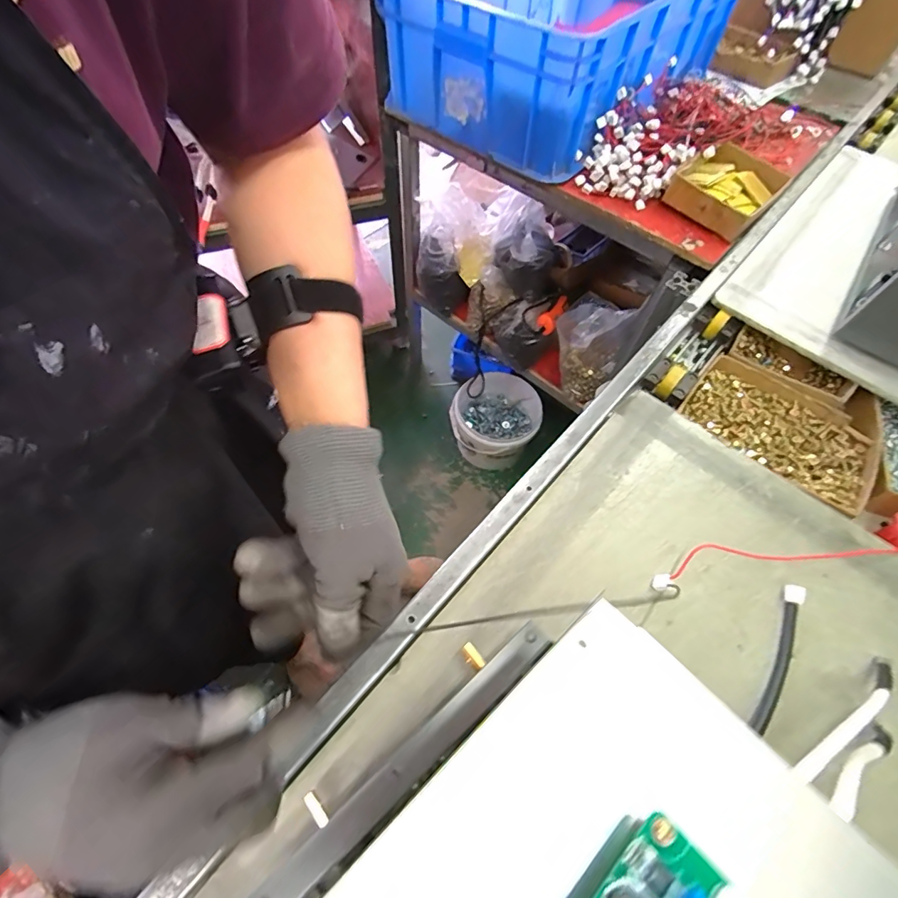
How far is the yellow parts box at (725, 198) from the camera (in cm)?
71.7
